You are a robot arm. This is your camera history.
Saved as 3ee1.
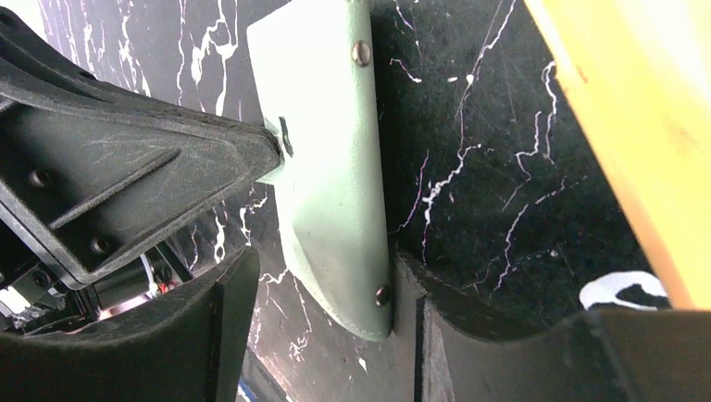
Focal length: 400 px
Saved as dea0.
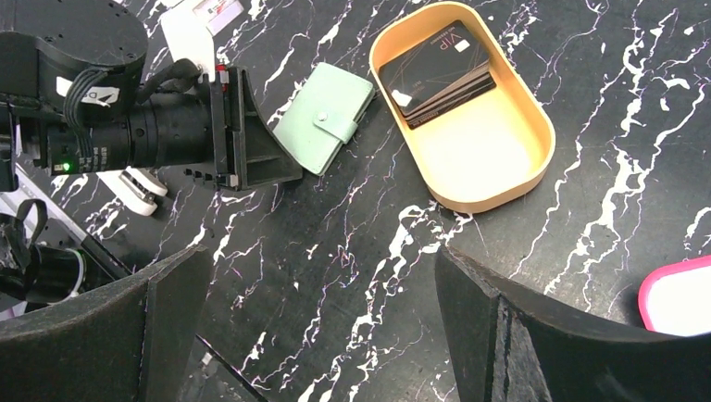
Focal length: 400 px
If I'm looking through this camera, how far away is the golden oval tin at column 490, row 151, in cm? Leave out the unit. 34.9
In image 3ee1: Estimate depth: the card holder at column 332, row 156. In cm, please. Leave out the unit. 12.8
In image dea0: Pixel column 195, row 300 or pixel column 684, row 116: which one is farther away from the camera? pixel column 684, row 116
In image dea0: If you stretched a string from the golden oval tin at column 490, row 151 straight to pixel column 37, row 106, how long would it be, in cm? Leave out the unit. 32.2
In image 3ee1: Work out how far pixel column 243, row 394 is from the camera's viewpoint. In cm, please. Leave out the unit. 33.5
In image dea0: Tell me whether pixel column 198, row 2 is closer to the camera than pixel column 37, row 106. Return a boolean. false
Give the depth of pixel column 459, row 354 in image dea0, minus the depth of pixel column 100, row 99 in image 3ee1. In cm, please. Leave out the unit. -2.4
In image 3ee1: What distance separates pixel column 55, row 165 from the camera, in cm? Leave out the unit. 13.5
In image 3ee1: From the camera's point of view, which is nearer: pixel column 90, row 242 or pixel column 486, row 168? pixel column 486, row 168
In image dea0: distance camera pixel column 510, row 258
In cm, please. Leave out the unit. 32.2
